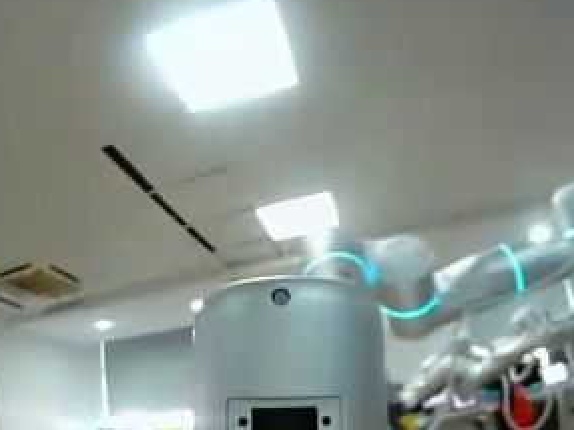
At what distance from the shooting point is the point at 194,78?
197.2cm

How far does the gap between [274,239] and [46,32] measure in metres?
2.725

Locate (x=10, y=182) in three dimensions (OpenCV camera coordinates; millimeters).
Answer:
(-1842, -280, 2398)

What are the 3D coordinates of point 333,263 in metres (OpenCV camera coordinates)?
(0.068, 0.070, 0.607)

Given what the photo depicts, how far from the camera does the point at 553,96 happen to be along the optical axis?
8.007 ft

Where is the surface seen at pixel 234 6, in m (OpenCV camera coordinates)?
(-0.228, -0.902, 1.653)

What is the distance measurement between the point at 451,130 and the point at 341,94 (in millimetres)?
919

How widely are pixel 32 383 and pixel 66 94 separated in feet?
13.605

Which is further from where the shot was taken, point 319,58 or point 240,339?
point 319,58

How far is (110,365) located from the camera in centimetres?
506.0

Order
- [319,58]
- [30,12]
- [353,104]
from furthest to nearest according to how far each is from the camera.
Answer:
[353,104]
[319,58]
[30,12]

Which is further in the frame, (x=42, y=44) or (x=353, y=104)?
(x=353, y=104)

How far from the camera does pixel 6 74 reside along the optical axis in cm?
170.2

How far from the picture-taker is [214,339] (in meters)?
0.091

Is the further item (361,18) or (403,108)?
(403,108)

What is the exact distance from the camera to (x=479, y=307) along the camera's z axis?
0.655 meters

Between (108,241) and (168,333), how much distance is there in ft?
7.260

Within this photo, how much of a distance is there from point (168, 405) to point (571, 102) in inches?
206.89

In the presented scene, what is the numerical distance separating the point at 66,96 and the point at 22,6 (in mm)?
614

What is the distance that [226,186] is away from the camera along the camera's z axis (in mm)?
3007

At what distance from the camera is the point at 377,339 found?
9.4 cm

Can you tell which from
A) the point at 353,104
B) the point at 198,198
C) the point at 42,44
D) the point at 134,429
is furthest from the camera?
the point at 134,429

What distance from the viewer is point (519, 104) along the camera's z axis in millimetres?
2522
